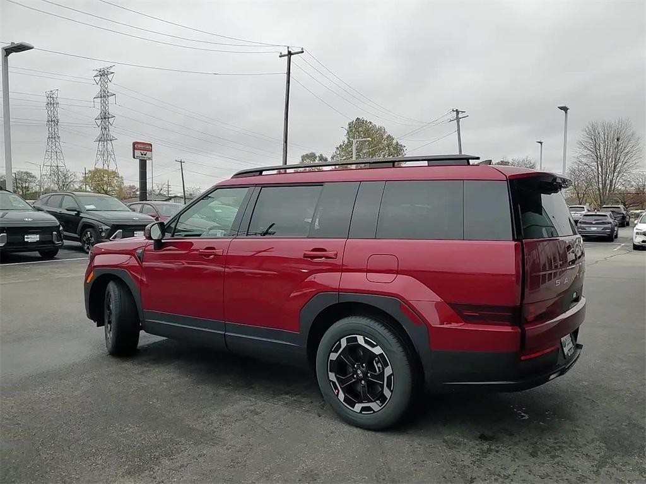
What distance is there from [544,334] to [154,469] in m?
2.41

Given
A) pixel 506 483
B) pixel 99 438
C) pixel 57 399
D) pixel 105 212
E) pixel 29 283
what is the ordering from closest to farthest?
1. pixel 506 483
2. pixel 99 438
3. pixel 57 399
4. pixel 29 283
5. pixel 105 212

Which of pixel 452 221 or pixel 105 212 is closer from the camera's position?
pixel 452 221

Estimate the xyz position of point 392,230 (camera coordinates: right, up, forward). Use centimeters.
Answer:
(46, 8, 326)

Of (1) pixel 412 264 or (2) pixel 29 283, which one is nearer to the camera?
(1) pixel 412 264

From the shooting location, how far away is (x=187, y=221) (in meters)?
4.45

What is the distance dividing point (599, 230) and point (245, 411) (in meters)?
24.2

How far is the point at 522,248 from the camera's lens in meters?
2.84

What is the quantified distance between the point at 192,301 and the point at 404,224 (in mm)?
1989

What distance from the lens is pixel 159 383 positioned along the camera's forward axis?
410cm

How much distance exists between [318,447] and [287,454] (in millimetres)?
198

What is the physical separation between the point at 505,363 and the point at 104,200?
13824mm

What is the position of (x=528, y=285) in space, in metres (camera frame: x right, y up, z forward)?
(1.20, -0.25, 2.84)

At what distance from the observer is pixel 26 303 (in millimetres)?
7293

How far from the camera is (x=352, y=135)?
2167 inches

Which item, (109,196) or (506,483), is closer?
(506,483)

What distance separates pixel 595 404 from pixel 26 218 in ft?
40.1

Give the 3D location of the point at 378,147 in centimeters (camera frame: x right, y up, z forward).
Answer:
(620, 1056, 5488)

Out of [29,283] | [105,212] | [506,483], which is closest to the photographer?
[506,483]

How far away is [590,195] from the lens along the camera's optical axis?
57.1 meters

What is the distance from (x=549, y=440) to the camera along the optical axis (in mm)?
3133

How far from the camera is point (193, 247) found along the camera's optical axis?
4.21 meters

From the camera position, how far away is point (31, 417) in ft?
11.2
